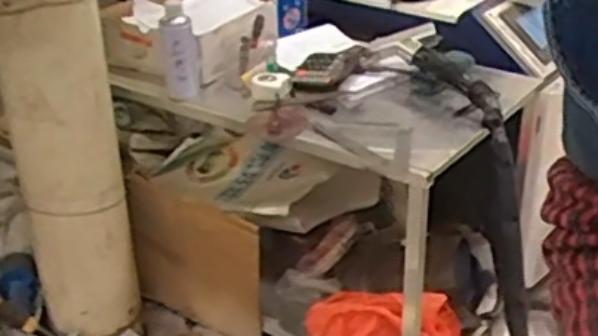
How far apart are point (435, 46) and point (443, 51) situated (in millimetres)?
17

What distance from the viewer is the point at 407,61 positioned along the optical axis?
1.65 m

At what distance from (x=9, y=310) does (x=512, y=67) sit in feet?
3.78

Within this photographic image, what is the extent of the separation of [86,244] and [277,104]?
0.49 metres

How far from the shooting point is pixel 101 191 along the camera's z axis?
164.7 centimetres

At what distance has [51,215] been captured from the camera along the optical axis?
1.59 m

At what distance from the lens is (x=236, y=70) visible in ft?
5.66

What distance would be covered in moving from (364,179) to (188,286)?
46.6 centimetres

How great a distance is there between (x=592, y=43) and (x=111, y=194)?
1492 millimetres

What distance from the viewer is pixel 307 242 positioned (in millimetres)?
1963

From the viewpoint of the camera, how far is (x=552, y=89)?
1708 mm

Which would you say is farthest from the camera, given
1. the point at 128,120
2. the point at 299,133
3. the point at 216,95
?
the point at 128,120

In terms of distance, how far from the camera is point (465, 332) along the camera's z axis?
169.7 cm

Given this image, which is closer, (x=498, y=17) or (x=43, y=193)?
(x=43, y=193)

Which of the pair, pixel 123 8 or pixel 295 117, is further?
pixel 123 8

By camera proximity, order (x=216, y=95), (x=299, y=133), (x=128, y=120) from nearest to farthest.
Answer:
(x=299, y=133), (x=216, y=95), (x=128, y=120)

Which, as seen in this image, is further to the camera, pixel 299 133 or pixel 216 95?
pixel 216 95

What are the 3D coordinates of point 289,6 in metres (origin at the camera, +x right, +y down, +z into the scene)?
(-0.022, -0.363, 1.872)

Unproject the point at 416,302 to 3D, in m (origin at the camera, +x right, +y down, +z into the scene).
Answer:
(0.220, 0.252, 1.540)

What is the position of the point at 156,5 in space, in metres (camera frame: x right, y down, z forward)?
(-0.322, -0.367, 1.876)

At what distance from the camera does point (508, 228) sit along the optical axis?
1.45 metres

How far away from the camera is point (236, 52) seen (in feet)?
5.66

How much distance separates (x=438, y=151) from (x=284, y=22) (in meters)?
0.60
